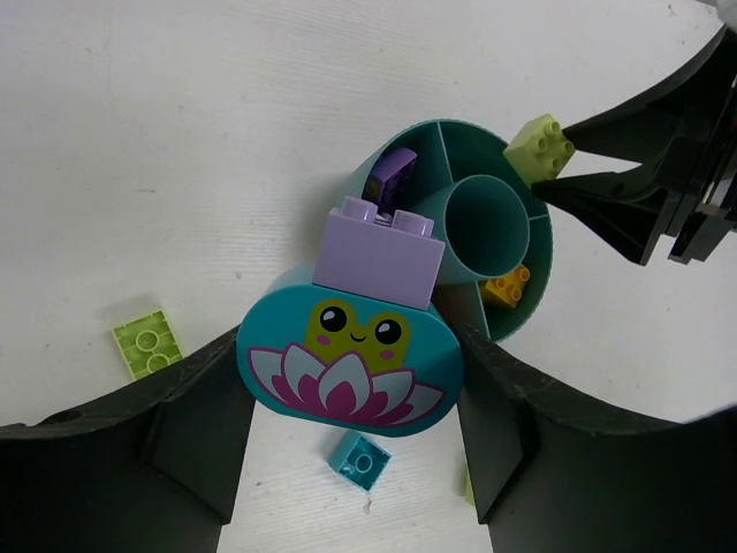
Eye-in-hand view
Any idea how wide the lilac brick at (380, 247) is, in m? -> 0.021
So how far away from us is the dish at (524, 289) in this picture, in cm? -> 32.1
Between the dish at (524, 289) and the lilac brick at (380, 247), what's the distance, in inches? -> 9.2
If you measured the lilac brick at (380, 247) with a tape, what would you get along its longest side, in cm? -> 3.1
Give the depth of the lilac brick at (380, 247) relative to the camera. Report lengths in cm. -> 11.5
